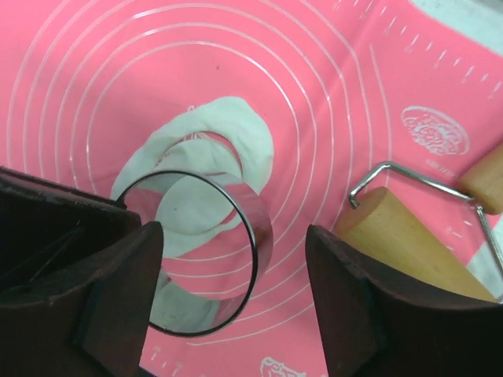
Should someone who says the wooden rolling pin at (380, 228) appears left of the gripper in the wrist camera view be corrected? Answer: yes
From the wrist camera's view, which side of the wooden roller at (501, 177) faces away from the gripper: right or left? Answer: right
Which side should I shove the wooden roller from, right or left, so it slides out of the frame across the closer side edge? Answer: left
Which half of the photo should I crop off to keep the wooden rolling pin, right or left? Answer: left
